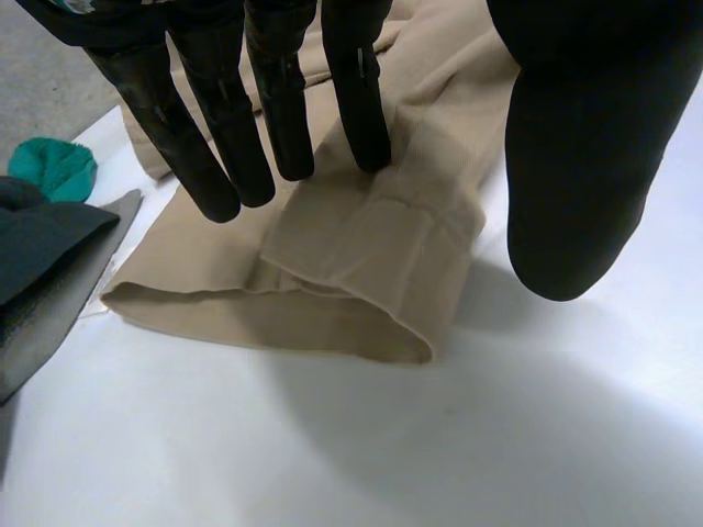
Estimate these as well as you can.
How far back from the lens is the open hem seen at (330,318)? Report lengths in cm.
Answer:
16.2 cm.
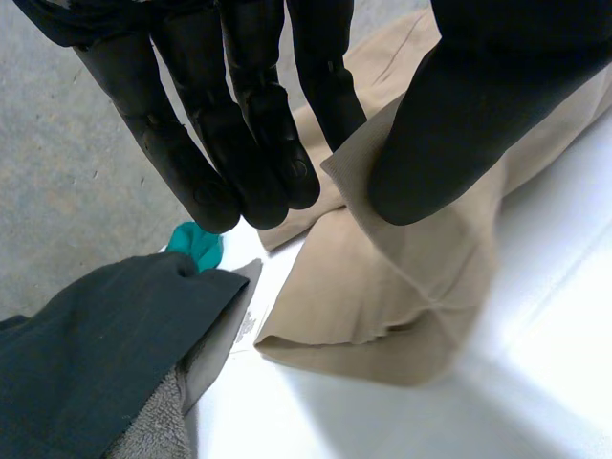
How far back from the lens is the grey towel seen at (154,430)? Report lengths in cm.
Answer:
23.0 cm.
